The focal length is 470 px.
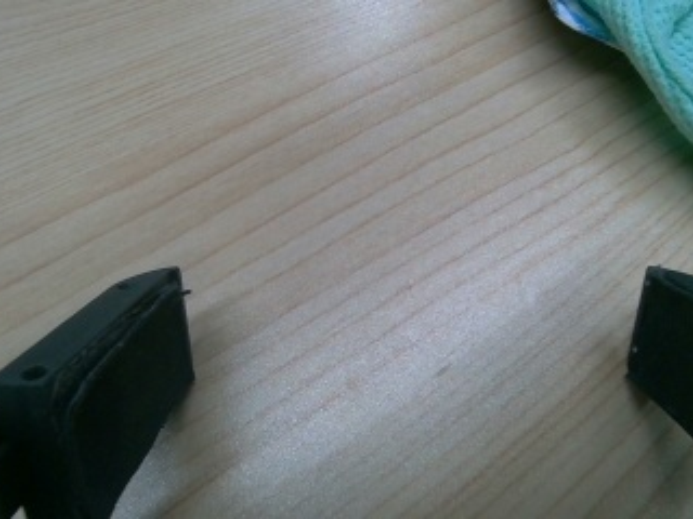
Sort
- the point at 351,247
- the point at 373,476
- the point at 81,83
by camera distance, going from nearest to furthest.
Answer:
the point at 373,476, the point at 351,247, the point at 81,83

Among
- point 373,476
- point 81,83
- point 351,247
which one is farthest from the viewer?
point 81,83

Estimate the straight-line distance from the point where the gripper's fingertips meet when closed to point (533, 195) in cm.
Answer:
3.9

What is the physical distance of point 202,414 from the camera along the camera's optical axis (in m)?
0.091

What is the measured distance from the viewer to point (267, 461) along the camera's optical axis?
87 mm

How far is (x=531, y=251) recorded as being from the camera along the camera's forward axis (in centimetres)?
10.6

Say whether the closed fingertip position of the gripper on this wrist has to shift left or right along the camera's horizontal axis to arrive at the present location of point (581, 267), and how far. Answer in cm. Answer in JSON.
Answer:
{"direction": "right", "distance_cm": 4.0}

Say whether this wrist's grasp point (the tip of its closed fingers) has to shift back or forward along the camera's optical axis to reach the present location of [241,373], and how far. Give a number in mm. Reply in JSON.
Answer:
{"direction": "back", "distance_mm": 18}

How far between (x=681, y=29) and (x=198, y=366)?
14.1 cm

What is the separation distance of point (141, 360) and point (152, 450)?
30mm

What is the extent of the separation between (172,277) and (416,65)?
94 millimetres

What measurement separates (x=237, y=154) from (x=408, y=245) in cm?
5.0

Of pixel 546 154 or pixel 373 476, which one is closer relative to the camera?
pixel 373 476

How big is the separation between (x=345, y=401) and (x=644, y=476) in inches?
2.23

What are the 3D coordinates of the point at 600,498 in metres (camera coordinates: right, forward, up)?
(0.046, 0.083, -0.043)

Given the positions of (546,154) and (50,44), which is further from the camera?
(50,44)

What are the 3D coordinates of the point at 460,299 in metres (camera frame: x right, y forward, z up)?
(0.025, 0.101, -0.009)

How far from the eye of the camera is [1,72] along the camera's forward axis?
136 millimetres

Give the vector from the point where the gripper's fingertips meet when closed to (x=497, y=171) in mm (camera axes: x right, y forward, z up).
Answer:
(25, 3, 28)

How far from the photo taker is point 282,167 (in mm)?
118

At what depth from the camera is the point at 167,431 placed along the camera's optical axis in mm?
90

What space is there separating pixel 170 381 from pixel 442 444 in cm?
5.0

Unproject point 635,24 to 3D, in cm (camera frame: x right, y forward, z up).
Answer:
(6.9, 10.9, 5.6)

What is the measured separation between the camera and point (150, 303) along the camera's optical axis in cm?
7.3

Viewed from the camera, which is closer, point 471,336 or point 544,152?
point 471,336

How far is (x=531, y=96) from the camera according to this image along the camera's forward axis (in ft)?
0.417

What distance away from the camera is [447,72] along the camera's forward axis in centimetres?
13.2
